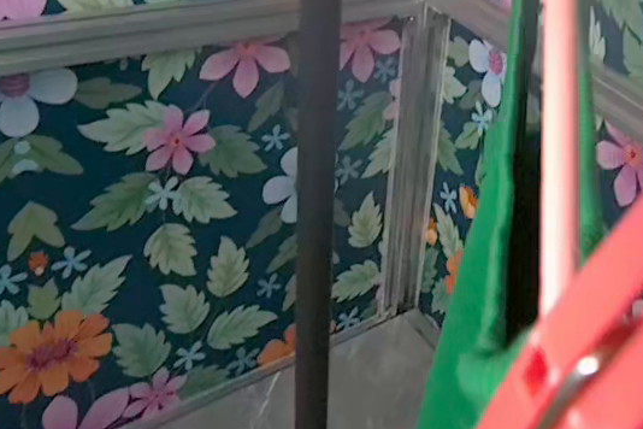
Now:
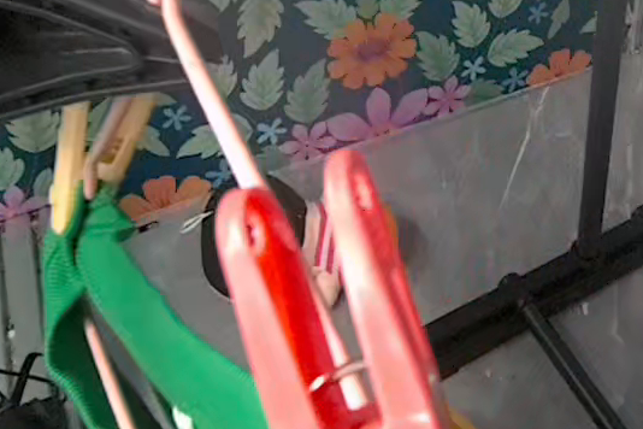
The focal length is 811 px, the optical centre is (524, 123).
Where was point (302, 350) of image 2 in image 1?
moved
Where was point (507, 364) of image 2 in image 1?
out of view
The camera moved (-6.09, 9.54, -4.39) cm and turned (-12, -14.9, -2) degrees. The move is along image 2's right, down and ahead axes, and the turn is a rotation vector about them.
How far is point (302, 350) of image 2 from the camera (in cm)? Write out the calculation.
Match in image 1: it moved, so can't triangulate
Depth by eye ≈ 9.6 cm
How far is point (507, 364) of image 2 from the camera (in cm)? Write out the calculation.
Match in image 1: out of view, so can't triangulate
Depth by eye ≈ 73.1 cm
